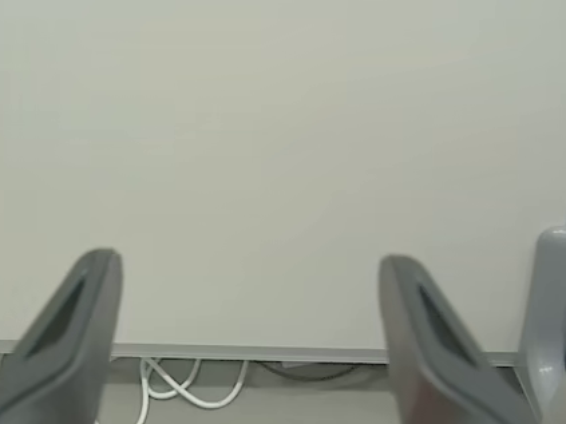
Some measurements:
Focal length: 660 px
How far does the camera sit from pixel column 562, row 348?
Answer: 731 millimeters
Need the closer of the pale partition panel at pixel column 141, row 30 and pixel column 531, row 292 to the camera.
Answer: the pale partition panel at pixel column 141, row 30
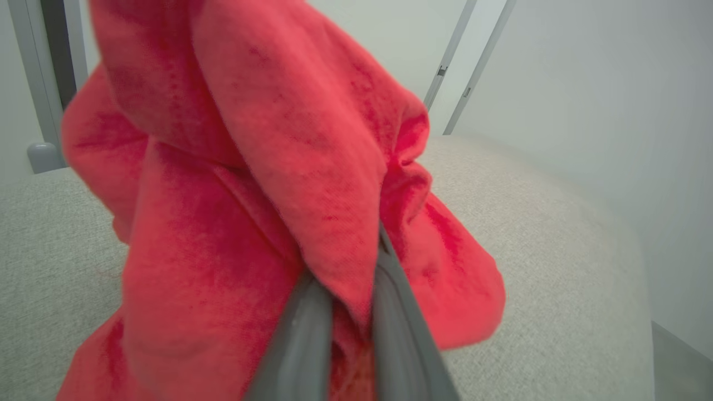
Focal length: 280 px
How far does the camera sit from pixel column 96, row 318?
Answer: 150 millimeters
Need the closer of pixel column 387, row 44 and the seat at pixel column 557, row 250 to the camera.
Answer: the seat at pixel column 557, row 250
